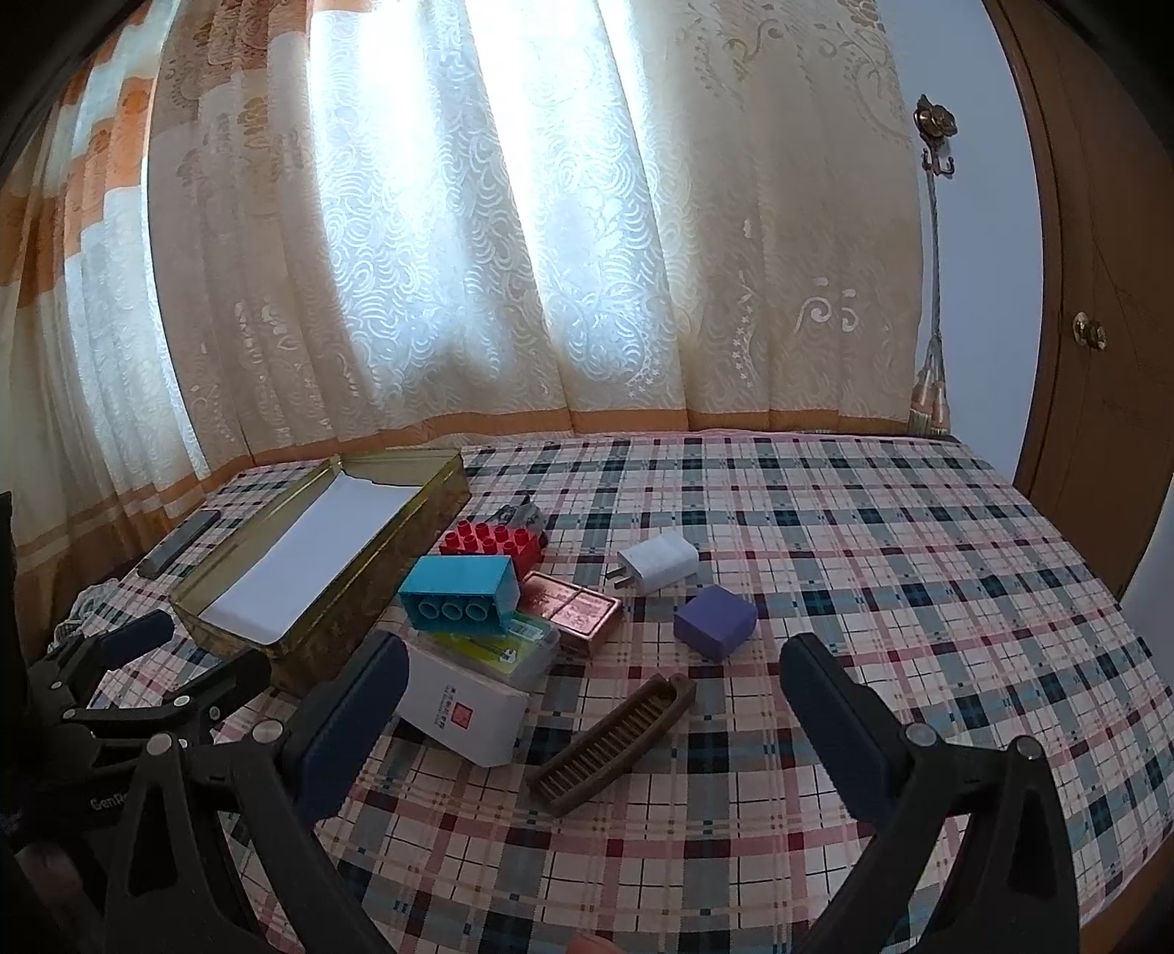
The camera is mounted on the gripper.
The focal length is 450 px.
- far object the purple cube vs the brown comb: The purple cube.
- the red block range from camera: 30 centimeters.
- range the purple cube located at (715, 621) to the white charger located at (658, 561): 7 centimeters.
- the white charger length: 7 centimeters.
- the brown comb located at (601, 753) / the red block located at (519, 544) distance: 15 centimeters.
